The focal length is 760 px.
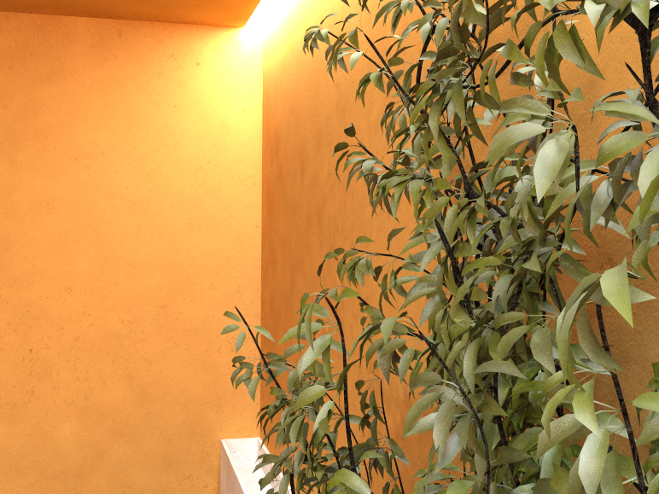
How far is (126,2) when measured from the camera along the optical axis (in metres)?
4.15

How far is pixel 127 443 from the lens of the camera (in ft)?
15.2

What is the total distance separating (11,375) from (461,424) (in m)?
4.16

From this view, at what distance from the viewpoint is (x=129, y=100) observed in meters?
4.56

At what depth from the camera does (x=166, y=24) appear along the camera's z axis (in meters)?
4.60

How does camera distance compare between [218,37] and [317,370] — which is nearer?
[317,370]

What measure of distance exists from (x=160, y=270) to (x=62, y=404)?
39.1 inches

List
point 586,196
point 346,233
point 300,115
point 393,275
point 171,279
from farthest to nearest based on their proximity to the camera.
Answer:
point 171,279 > point 300,115 > point 346,233 > point 393,275 > point 586,196

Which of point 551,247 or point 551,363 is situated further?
point 551,247

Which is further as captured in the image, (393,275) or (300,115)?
(300,115)

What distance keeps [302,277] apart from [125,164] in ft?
5.09

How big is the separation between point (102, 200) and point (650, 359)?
3807 millimetres

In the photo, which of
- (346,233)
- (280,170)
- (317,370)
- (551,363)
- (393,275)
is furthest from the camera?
(280,170)

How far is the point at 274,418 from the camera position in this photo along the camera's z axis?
4.39 metres

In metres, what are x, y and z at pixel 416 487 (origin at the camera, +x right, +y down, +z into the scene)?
(0.10, 0.28, 0.89)

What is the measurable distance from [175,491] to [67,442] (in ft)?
2.42

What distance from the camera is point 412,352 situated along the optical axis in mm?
1436

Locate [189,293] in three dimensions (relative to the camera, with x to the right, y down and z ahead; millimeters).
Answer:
(-876, 293, 4699)

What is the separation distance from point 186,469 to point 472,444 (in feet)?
13.2

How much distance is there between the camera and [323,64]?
333 cm

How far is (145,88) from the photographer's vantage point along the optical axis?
4.58 m

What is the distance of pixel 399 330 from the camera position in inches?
58.0

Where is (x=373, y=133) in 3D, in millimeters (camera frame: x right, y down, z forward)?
(154, -399, 2659)
